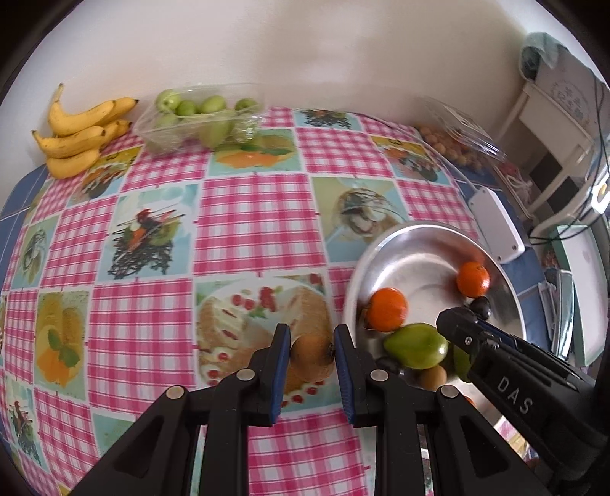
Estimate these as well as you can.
shallower of the brown kiwi at (x=310, y=352) and the point at (x=173, y=355) - The brown kiwi at (x=310, y=352).
more remote of the point at (x=451, y=318) and the point at (x=135, y=174) - The point at (x=135, y=174).
the checked cloth at (x=244, y=224) camera range - 22.8 cm.
the point at (x=451, y=318) distance from the checked cloth at (x=244, y=224) - 20.2 cm.
the point at (x=400, y=229) range from camera - 21.3 cm.
further back: the point at (x=487, y=403) or the point at (x=128, y=227) - The point at (x=128, y=227).
